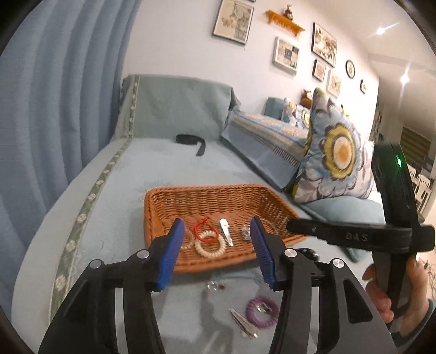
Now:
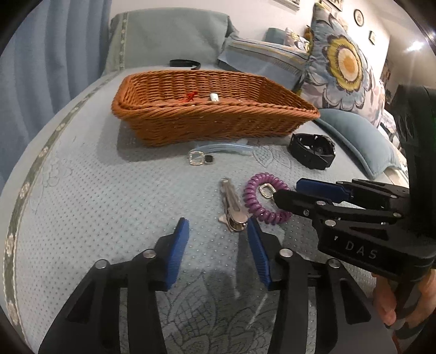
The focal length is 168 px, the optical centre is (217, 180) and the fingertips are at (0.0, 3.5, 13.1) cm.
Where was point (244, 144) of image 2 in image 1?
[246, 271]
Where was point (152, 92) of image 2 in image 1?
[169, 207]
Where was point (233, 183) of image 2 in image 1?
[238, 310]
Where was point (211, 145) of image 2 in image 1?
[221, 276]
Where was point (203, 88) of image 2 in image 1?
[213, 203]
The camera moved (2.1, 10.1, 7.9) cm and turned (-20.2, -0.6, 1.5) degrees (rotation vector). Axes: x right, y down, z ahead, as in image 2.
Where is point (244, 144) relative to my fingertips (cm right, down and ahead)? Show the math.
In image 1: (246, 271)
Lens distortion: too large to triangulate
Depth ≈ 20.6 cm
Right of the camera = (x - centre x) · depth / focal length = (244 - 217) · 20.6 / 168 = 3.3 cm
Down from the camera = (y - centre y) · depth / focal length = (144 - 180) · 20.6 / 168 = -4.4 cm
Offset = (right, down, depth) - fingertips = (3.3, -4.4, 20.6) - (0.0, 3.5, 13.1) = (3.3, -7.9, 7.5) cm
Between the fingers? no
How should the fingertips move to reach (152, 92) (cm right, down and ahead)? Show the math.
In image 1: (169, 207)
Lens distortion: too large to triangulate
Depth ≈ 26.0 cm
Right of the camera ≈ -12.0 cm
Down from the camera ≈ -16.0 cm
Offset = (right, down, depth) - fingertips = (-12.0, -16.0, 26.0) - (0.0, 3.5, 13.1) = (-12.0, -19.5, 12.9) cm
Between the fingers? no
